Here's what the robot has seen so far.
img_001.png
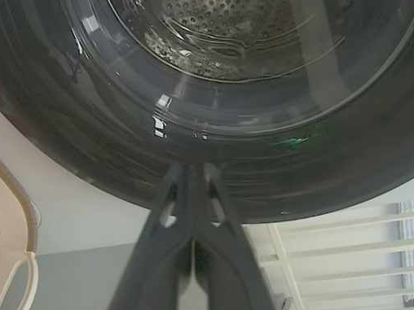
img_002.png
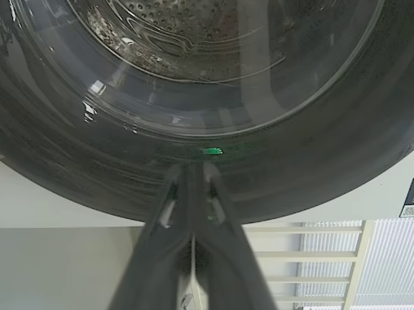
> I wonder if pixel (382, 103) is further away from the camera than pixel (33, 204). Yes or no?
No
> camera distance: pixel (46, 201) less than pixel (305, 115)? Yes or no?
No
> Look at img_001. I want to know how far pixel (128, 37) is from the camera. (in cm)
~37.8cm
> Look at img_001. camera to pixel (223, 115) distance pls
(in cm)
~41.0cm
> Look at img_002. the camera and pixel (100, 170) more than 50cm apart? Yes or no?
No
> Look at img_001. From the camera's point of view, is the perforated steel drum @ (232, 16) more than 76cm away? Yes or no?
No
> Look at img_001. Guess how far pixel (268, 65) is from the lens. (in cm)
~38.5cm
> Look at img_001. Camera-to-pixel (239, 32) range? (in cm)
~37.4cm
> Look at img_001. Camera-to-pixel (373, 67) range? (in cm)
~34.9cm
